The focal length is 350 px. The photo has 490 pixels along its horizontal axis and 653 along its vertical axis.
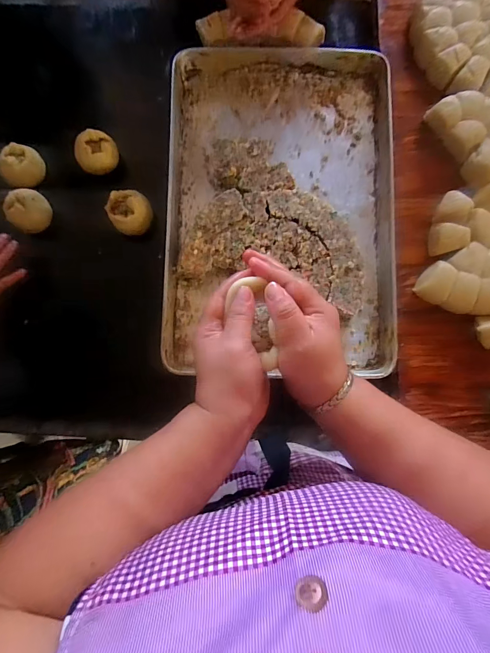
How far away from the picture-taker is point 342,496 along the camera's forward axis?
27.9 centimetres

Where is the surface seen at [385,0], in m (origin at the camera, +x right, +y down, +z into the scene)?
(0.280, -0.649, 0.699)

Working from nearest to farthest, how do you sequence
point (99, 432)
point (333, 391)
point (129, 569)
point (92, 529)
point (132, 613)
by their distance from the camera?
point (132, 613), point (129, 569), point (92, 529), point (333, 391), point (99, 432)

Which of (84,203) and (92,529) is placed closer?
(92,529)

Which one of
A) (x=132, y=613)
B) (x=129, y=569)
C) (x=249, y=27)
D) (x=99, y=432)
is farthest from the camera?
(x=99, y=432)

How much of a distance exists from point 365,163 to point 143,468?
669 millimetres

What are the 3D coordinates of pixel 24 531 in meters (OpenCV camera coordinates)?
(-0.165, 0.154, 0.263)

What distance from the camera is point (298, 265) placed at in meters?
0.611

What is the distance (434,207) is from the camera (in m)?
0.629

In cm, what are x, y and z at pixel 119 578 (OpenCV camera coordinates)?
(-7.8, 15.6, 21.8)

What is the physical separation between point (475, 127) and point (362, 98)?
215 mm

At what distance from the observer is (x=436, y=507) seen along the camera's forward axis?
0.277 meters

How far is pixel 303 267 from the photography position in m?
0.611

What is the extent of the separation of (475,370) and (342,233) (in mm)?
334

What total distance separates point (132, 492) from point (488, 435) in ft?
1.998

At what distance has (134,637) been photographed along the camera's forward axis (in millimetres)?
179

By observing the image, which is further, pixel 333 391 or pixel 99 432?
pixel 99 432

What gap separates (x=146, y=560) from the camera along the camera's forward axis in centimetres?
22.5

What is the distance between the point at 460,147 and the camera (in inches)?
24.32

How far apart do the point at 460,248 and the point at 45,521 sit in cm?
66.4

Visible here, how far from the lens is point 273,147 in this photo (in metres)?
0.691

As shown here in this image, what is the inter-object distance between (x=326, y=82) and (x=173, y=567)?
2.663ft

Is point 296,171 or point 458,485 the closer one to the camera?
point 458,485
